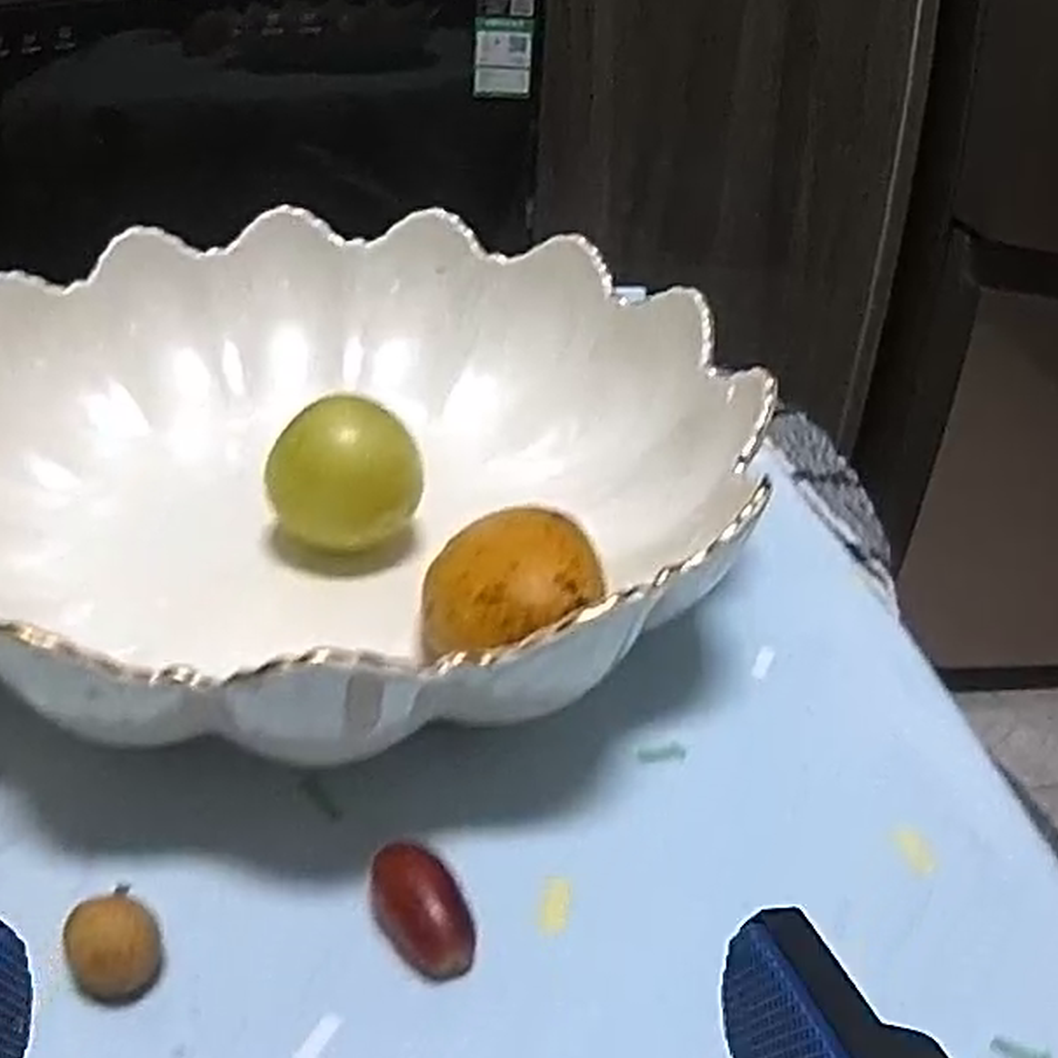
- the green fruit located at (344, 475) how wide
- 0.047 m
- Which is the far one, the scalloped white bowl or the small tan round fruit located at (112, 940)?
- The scalloped white bowl
